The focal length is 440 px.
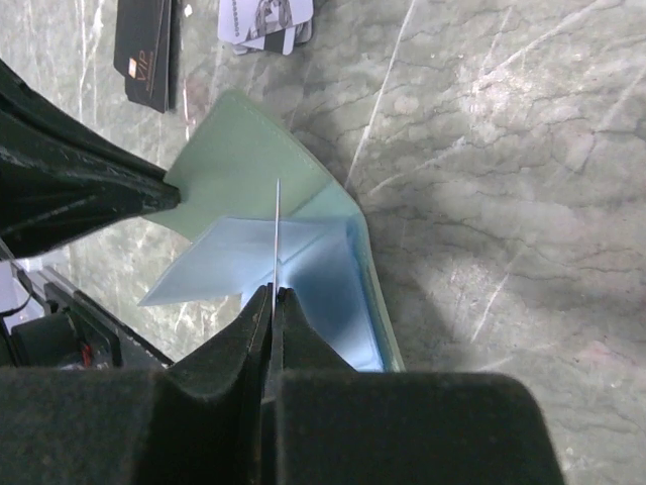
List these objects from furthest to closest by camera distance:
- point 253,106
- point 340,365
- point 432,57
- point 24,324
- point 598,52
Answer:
point 24,324, point 253,106, point 432,57, point 598,52, point 340,365

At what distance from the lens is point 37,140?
0.156 metres

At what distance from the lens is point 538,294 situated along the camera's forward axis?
15.3cm

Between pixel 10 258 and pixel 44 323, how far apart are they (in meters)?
0.326

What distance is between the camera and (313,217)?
0.646 ft

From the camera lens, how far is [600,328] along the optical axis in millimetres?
143

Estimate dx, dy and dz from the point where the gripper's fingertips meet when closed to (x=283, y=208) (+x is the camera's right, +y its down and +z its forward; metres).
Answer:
(-0.003, -0.034, 0.054)

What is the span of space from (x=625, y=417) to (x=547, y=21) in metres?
0.125

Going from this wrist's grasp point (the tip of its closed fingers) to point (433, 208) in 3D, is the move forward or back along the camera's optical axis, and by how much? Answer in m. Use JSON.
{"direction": "forward", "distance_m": 0.022}

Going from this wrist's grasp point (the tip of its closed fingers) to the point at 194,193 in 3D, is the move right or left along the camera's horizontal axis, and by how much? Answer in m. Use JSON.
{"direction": "left", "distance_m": 0.049}

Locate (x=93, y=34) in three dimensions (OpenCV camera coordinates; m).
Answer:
(-0.177, -0.160, 0.323)

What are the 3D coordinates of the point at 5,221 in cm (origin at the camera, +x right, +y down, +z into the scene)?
(-13.2, -0.9, 17.2)

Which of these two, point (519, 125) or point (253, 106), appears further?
point (253, 106)

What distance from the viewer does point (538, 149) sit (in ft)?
0.468

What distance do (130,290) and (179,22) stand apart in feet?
0.769

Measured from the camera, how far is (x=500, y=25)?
0.142 meters

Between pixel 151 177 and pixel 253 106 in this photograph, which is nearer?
pixel 253 106

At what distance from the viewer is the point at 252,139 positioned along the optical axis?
0.621ft

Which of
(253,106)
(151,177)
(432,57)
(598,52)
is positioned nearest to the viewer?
(598,52)

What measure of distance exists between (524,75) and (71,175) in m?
0.168

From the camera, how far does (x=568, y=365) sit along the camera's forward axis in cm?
15.2

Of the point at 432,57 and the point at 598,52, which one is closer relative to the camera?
the point at 598,52

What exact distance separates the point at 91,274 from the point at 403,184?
38.8cm

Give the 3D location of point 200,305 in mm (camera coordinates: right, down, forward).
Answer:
(-87, 45, 306)

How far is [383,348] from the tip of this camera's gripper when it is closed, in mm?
63

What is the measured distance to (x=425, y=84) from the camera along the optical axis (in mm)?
162

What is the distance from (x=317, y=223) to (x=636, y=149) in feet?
0.378
